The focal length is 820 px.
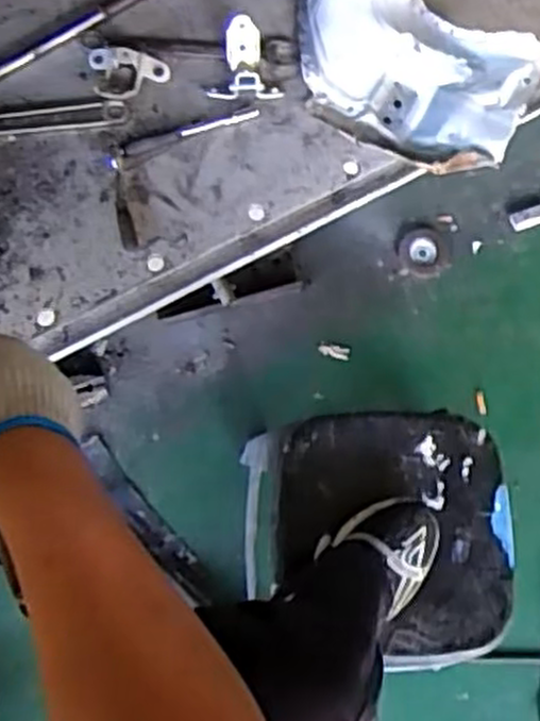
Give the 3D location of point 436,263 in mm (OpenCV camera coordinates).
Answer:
(331, -195, 1610)

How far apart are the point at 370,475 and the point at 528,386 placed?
0.650 meters

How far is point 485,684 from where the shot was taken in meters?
1.430

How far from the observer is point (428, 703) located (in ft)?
4.680

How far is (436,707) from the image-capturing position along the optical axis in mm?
1423

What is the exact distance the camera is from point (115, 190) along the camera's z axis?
3.435 ft

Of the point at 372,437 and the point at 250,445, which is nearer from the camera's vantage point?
the point at 372,437

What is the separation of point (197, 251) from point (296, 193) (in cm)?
15.5

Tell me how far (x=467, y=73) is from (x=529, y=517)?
81.9cm

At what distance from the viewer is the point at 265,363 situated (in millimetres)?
1558

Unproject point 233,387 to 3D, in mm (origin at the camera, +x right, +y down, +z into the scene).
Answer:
(-67, 45, 1546)

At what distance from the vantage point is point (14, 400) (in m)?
0.488

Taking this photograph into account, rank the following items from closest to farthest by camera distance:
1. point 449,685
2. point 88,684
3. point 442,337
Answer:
point 88,684, point 449,685, point 442,337

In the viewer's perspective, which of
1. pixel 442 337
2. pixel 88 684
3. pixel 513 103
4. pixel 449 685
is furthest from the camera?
pixel 442 337

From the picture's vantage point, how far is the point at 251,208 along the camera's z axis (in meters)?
1.063

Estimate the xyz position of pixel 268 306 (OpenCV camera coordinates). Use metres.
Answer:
(-0.002, -0.106, 1.575)

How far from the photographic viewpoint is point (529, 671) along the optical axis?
56.15 inches

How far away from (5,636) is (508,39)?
1.186 meters

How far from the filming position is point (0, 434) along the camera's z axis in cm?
47.7

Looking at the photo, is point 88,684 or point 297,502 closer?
point 88,684

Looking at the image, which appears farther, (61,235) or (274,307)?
(274,307)

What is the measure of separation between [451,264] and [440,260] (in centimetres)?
2.3

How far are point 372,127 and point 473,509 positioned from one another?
51.6 centimetres
